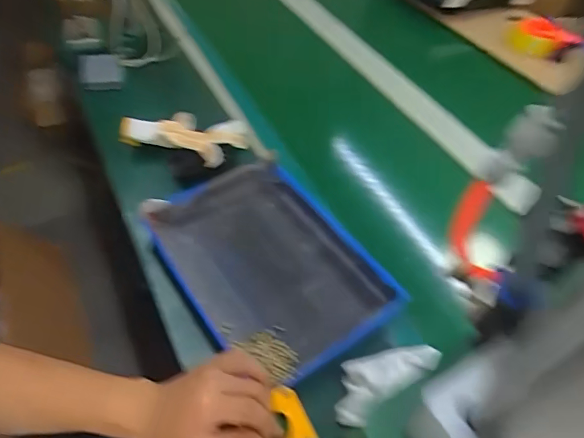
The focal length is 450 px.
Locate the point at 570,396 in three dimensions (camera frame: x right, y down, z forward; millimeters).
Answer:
(79, 51, 133)

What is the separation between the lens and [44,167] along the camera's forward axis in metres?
2.063

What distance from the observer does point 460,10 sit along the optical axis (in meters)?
1.294

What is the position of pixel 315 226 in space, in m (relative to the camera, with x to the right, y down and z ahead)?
(0.036, 0.011, 0.683)

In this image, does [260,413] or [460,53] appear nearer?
[260,413]

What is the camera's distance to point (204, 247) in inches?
26.20

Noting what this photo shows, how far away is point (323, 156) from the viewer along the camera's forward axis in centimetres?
192.1

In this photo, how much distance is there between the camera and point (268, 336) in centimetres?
57.9

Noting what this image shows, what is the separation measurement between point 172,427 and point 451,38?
128.4 cm

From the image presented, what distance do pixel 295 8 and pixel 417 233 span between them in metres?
0.834

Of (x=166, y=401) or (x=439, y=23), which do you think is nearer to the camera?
(x=166, y=401)

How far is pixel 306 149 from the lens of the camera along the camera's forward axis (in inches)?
71.99

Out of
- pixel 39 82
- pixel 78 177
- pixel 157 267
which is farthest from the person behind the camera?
pixel 78 177

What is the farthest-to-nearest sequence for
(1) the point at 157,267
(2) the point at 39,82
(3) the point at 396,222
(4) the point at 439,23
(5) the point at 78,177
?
1. (5) the point at 78,177
2. (2) the point at 39,82
3. (3) the point at 396,222
4. (4) the point at 439,23
5. (1) the point at 157,267

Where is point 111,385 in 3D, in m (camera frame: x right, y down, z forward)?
(-0.185, 0.170, 0.469)

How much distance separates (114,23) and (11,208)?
5.330 ft

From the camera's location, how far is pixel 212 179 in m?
0.700

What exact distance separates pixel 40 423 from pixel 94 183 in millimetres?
1691

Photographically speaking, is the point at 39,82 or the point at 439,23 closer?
the point at 439,23

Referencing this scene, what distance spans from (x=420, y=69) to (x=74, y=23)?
1.055 meters

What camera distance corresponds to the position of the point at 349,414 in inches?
20.74

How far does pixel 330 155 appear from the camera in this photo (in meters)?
1.829

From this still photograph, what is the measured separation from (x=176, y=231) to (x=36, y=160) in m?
1.771
